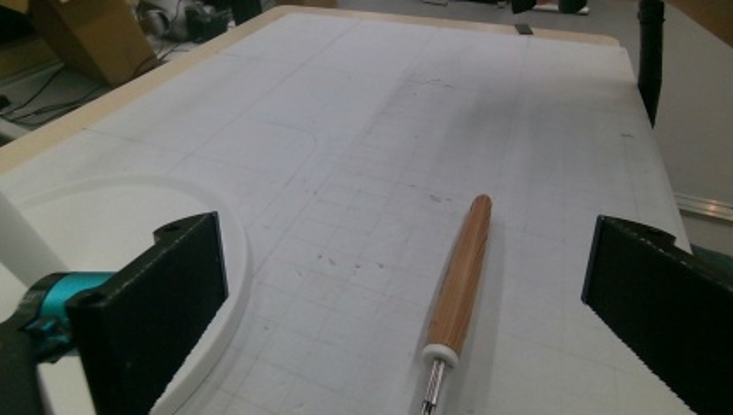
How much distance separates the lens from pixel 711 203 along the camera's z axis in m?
1.241

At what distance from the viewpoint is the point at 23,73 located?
2.054 m

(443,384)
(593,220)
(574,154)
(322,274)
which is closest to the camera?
(443,384)

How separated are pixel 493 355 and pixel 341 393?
77 mm

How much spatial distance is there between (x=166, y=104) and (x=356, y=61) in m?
0.226

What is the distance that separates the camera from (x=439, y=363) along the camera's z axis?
0.540 ft

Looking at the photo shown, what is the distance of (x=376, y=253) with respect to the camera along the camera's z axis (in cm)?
23.6

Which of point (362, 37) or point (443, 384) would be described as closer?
point (443, 384)

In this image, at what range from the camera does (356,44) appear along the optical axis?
0.517 meters

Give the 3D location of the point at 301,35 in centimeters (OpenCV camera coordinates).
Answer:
(-9.6, -25.3, 55.0)

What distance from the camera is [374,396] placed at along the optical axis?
171mm

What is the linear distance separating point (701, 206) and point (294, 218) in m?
1.506

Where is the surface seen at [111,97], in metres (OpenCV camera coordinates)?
(-0.280, -0.121, 0.408)

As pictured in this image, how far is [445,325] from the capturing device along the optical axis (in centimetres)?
17.3

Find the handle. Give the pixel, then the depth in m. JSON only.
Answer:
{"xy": [458, 277], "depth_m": 0.194}

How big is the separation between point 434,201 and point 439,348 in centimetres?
12.8

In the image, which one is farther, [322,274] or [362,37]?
[362,37]

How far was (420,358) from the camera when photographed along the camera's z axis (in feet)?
0.605
